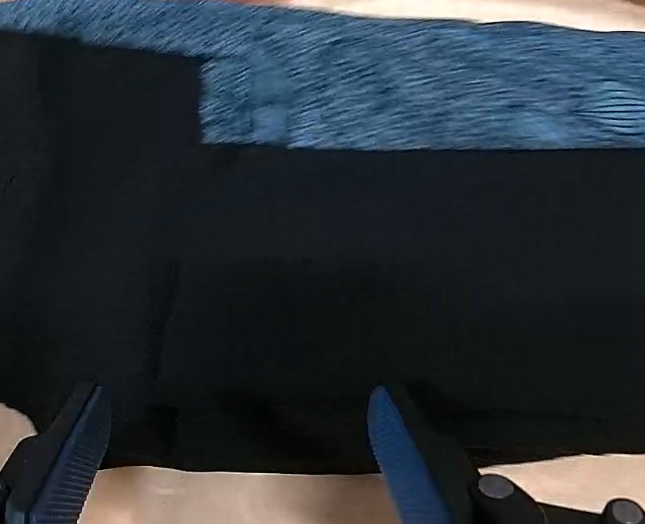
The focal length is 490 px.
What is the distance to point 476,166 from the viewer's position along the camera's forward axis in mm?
145

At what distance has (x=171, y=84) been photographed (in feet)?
0.592

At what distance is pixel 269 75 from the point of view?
0.545 feet

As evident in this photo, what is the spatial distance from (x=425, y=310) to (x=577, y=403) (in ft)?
0.177

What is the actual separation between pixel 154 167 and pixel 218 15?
76mm

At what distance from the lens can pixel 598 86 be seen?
136mm

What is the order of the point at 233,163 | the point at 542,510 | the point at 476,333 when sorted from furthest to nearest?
the point at 233,163 > the point at 476,333 > the point at 542,510

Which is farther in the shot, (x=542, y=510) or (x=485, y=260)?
(x=485, y=260)

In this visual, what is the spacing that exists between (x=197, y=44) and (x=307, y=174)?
0.275 ft

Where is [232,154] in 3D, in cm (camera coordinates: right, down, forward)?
(-3.1, -3.8, 16.8)

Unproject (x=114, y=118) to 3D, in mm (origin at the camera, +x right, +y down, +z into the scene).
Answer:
(-82, -59, 179)

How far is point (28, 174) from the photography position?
173 mm

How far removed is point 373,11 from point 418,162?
9.8 centimetres

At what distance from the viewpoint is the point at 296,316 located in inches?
5.46

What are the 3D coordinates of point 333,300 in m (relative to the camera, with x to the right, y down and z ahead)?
(0.003, 0.011, 0.137)

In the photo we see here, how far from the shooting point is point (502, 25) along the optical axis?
0.499 ft

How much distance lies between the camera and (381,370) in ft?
0.424

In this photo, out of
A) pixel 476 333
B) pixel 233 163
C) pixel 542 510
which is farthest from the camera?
pixel 233 163

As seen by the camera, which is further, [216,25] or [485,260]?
[216,25]

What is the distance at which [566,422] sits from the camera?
0.123m

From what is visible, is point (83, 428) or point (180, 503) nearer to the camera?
point (83, 428)

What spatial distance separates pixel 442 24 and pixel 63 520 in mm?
181

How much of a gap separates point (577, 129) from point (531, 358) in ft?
0.242
